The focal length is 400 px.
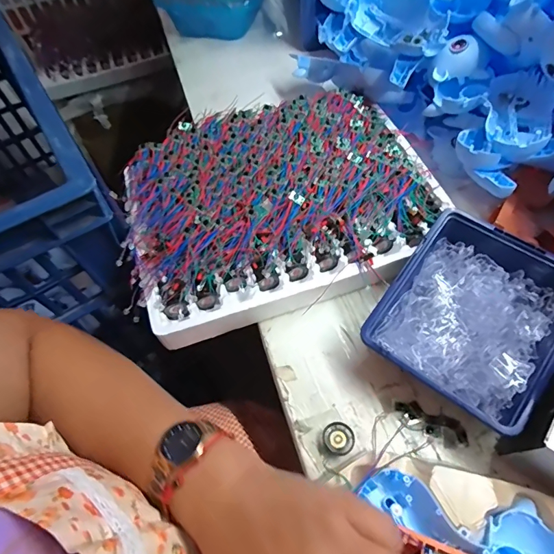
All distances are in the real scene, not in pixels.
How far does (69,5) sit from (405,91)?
3.123 feet

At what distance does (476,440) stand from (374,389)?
0.097 meters

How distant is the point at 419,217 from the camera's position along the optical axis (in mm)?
441

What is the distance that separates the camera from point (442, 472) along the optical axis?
30.0cm

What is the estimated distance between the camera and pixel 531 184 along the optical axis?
467mm

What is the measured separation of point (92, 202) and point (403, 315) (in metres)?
0.311

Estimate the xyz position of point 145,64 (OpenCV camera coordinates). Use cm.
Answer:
(-31.5, -50.7, 95.1)

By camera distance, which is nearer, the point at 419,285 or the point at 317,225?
the point at 419,285

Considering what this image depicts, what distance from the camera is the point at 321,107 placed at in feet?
1.704

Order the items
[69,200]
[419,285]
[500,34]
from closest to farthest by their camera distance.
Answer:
[69,200] → [419,285] → [500,34]

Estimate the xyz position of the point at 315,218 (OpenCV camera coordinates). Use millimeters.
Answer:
(42, -64, 432)

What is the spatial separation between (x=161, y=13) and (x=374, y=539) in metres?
0.822

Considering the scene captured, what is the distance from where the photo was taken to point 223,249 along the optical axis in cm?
42.1

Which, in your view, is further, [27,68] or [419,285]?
[27,68]

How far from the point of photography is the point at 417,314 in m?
0.381

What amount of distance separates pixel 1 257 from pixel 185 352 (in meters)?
0.351

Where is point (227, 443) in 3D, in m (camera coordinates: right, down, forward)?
(-0.032, 0.108, 0.258)

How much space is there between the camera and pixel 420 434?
1.178 feet

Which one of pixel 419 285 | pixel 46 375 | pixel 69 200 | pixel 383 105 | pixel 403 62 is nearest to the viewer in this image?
pixel 46 375

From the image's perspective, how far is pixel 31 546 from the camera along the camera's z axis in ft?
0.598

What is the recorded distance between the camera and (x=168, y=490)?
24.2 centimetres

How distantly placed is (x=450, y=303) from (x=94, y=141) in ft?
3.409

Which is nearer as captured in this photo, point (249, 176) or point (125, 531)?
point (125, 531)
